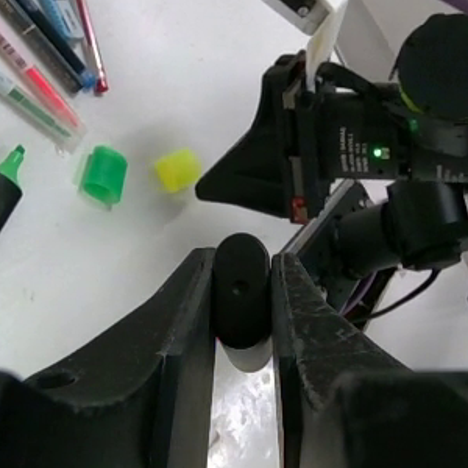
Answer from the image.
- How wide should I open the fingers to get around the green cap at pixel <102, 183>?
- 2.6 cm or so.
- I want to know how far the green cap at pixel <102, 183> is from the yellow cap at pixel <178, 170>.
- The distance is about 8.5 cm.
